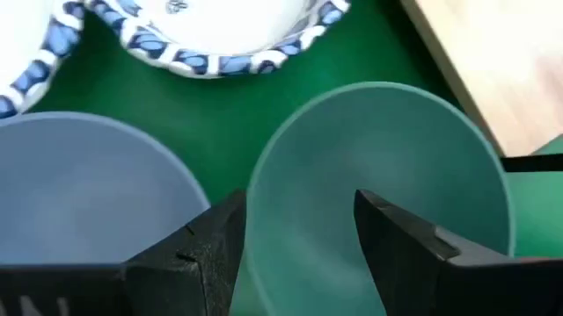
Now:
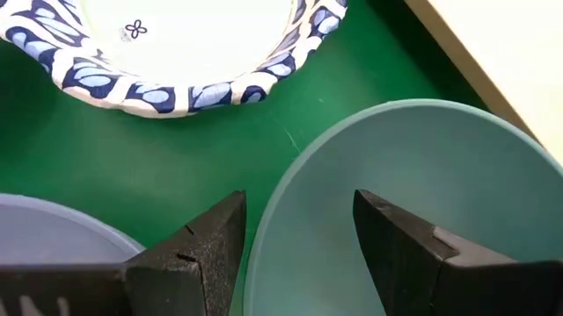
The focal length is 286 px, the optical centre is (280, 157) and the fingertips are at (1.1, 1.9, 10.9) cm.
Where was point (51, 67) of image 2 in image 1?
[120, 32]
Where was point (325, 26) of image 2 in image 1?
[329, 17]
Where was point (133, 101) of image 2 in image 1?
[177, 63]
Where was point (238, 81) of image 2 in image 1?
[257, 55]
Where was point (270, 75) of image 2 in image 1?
[281, 53]
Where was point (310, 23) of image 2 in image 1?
[318, 14]
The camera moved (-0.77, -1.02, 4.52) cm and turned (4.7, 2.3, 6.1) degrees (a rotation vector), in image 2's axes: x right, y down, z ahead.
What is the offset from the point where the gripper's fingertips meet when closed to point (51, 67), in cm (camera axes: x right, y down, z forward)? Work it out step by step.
Same point in image 1: (120, 32)
Lens distortion: small
Without the rotation = (120, 32) rotated by (-4.7, -2.3, -6.1) degrees = (98, 74)
Disparity in x = 98 - 51 = 47 px
Pixels from centre = 98 - 280 = -182 px
Depth = (focal length × move right - pixels from centre × move ahead) / disparity = (286 × (-0.77) - (-182) × 4.52) / 47 = (-220.22 - (-822.64)) / 47 = 602.42 / 47 = 12.8 cm
Right of the camera ≈ -10.4 cm
Down from the camera ≈ -4.1 cm
From the fingertips = (right, down, depth) - fingertips = (-10.4, -4.1, 12.8) - (1.1, 1.9, 10.9) = (-11.5, -6.0, 1.9) cm
Would the fingertips close on that exact spot? no
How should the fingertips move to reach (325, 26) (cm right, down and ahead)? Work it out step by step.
Same point in image 1: (329, 17)
Lens distortion: small
Without the rotation = (329, 17) rotated by (-4.7, -2.3, -6.1) degrees = (302, 42)
Disparity in x = 302 - 325 = -23 px
Pixels from centre = 302 - 280 = 22 px
Depth = (focal length × move right - pixels from centre × move ahead) / disparity = (286 × (-0.77) - 22 × 4.52) / (-23) = (-220.22 - 99.44) / (-23) = -319.66 / (-23) = 13.9 cm
Right of the camera = (x - centre x) × depth / focal length = (325 - 280) × 13.9 / 286 = 2.2 cm
Down from the camera = (y - centre y) × depth / focal length = (26 - 157) × 13.9 / 286 = -6.4 cm
From the fingertips = (right, down, depth) - fingertips = (2.2, -6.4, 13.9) - (1.1, 1.9, 10.9) = (1.1, -8.3, 3.0) cm
Would the fingertips close on that exact spot? no
